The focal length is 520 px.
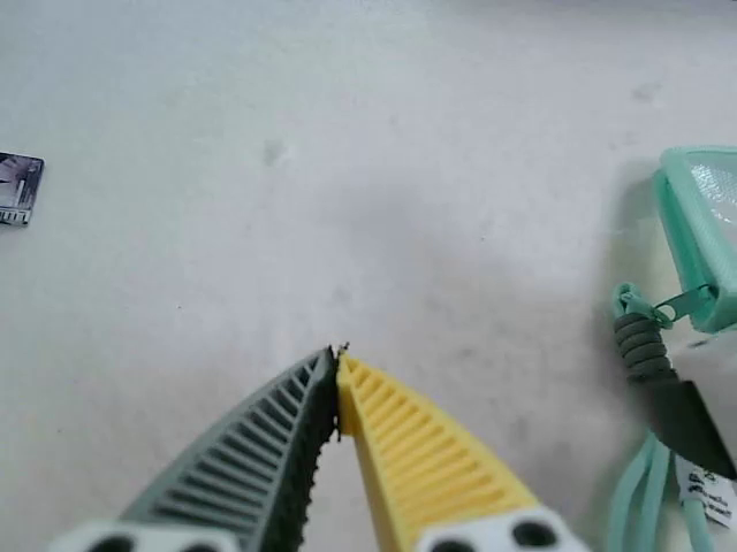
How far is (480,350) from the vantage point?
0.22 meters

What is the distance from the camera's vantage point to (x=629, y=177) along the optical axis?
0.898 feet

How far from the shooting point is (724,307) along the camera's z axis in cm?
19.8

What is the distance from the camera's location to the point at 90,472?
19.7 cm

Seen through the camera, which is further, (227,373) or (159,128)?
(159,128)

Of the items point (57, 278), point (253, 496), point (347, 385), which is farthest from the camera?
point (57, 278)

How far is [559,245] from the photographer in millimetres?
250

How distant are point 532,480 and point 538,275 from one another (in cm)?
9.3

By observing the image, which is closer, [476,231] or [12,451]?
[12,451]

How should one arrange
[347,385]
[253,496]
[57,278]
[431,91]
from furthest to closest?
[431,91], [57,278], [347,385], [253,496]

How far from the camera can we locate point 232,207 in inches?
10.79

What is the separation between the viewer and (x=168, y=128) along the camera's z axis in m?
0.32

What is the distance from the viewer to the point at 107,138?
31.1 centimetres

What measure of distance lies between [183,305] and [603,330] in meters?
0.19

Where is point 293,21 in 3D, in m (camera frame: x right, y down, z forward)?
(-0.054, -0.187, 0.379)

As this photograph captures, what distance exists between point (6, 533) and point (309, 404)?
0.500 feet

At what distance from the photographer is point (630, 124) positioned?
29.8cm

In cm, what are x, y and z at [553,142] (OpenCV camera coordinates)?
(10.4, -7.7, 29.3)

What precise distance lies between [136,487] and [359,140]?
0.21 metres

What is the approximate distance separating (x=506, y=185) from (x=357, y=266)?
9.3 centimetres

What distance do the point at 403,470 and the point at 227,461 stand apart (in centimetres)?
3.2

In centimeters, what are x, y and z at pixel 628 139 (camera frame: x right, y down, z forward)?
(14.5, -7.8, 29.1)

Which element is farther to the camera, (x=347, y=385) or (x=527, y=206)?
(x=527, y=206)
